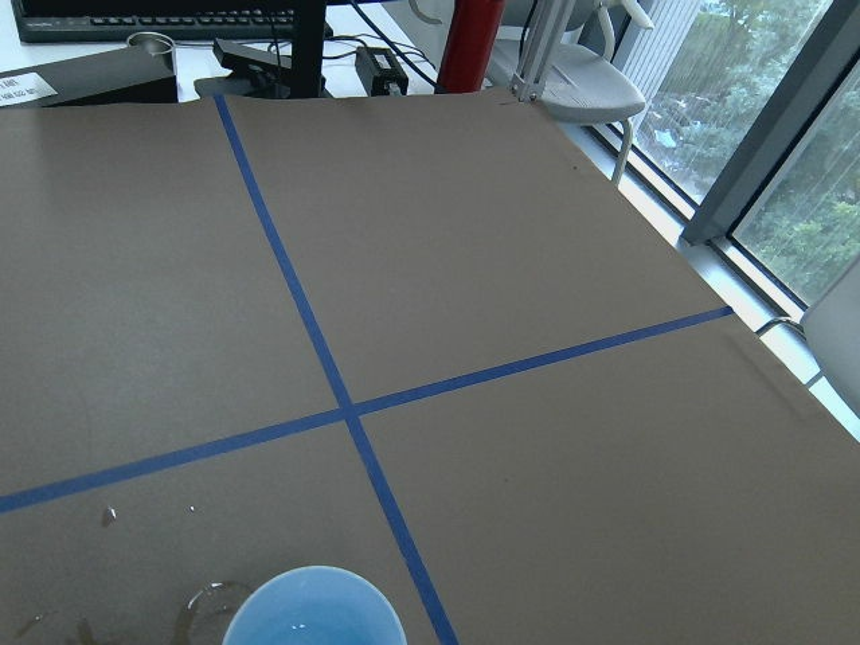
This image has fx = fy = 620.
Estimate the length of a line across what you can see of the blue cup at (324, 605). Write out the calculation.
Actual size ≈ 6.3 cm
Edges: (242, 605), (390, 605)
Size in pixels = 390 - 242 = 148 px
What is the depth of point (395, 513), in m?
0.39
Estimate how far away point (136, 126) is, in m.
0.59
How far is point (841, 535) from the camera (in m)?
0.46
